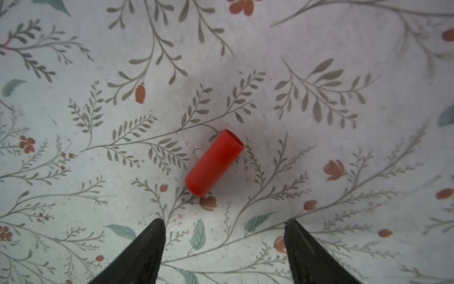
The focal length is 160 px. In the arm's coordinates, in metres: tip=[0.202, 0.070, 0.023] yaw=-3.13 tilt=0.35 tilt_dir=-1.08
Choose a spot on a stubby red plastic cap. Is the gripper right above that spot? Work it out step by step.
Stubby red plastic cap: at (214, 163)
Going straight down, the gripper lands at: (227, 213)
Gap right in the image ~ -0.007 m
Gap up in the image ~ 0.035 m
Image right, in the arm's axes = (cos(yaw), sin(yaw)) = (cos(-3.13), sin(-3.13)) = (-1.000, -0.012)
Image up, in the arm's axes = (-sin(yaw), cos(yaw)) = (0.012, -1.000)
Move = gap right * image right + gap up * image up = -0.007 * (-1.000, -0.012) + 0.035 * (0.012, -1.000) = (0.007, -0.035) m
New position = tip + move = (0.202, 0.070) + (0.007, -0.035) = (0.209, 0.035) m
Distance to move = sqrt(0.007**2 + (-0.035)**2) = 0.036 m
Lined up (within 0.02 m)? 0.036 >= 0.02, so no
